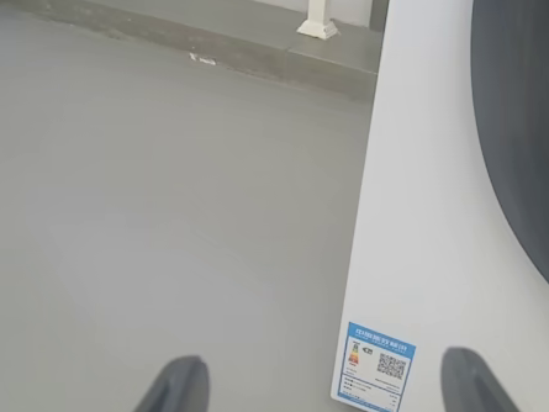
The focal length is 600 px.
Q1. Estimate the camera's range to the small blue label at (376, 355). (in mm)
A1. 566 mm or so.

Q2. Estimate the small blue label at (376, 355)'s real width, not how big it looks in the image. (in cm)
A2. It's about 6.3 cm across.

